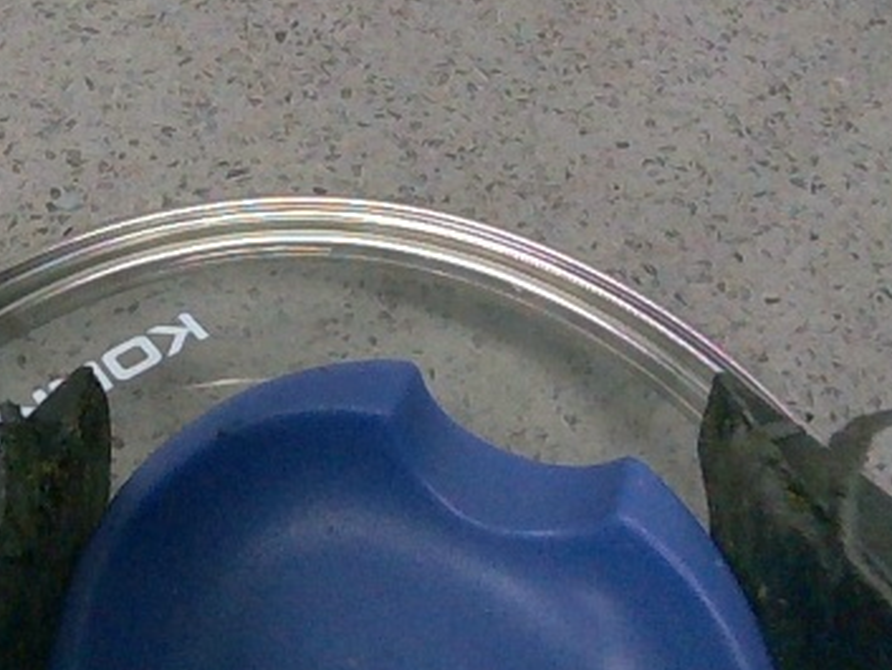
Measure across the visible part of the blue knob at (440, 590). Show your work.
Real size ≈ 5.4 cm
Edges: (72, 590), (736, 590)
Size in the image = 736 - 72 = 664 px
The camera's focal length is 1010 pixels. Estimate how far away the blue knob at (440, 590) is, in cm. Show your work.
Distance from the camera = focal length × real size / size in the image = 1010 × 5.4 / 664 = 8.2 cm
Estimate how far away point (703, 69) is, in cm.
23.2
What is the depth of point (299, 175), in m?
0.20
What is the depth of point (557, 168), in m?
0.21
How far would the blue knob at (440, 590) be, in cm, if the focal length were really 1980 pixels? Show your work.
Distance from the camera = focal length × real size / size in the image = 1980 × 5.4 / 664 = 16.1 cm
